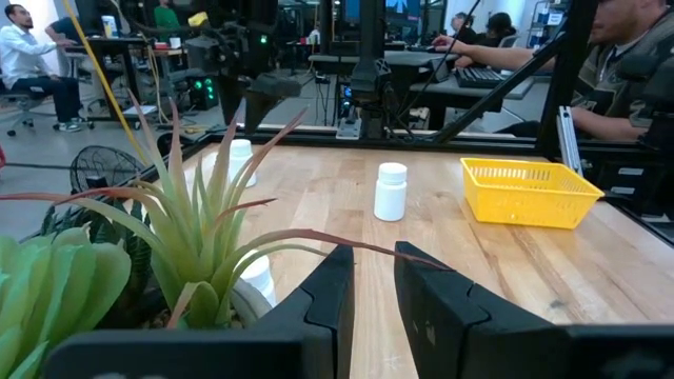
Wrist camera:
| point <340, 328> distance from lens | 64 millimetres |
| depth reading for point <206, 63> | 421 millimetres |
| sensor-to-point <123, 56> distance | 3785 millimetres |
| range point <200, 273> to point <340, 328> | 75 millimetres |
